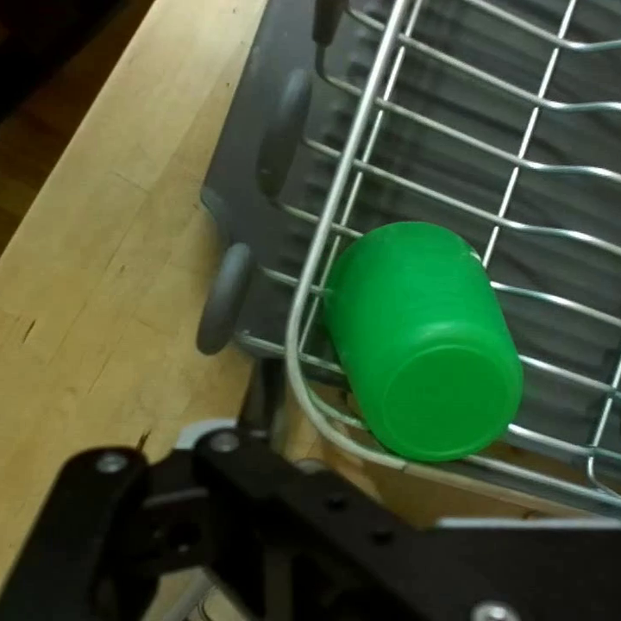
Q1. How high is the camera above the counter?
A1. 334 millimetres

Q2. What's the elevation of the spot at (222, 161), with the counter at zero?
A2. 18 millimetres

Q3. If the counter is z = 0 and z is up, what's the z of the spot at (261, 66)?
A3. 18 millimetres

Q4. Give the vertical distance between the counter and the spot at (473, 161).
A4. 45 millimetres

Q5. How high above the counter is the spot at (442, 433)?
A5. 130 millimetres

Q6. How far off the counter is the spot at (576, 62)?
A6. 43 millimetres

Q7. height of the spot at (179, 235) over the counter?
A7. 0 millimetres

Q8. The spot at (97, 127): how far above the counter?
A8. 0 millimetres

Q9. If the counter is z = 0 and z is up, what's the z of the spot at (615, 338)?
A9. 43 millimetres

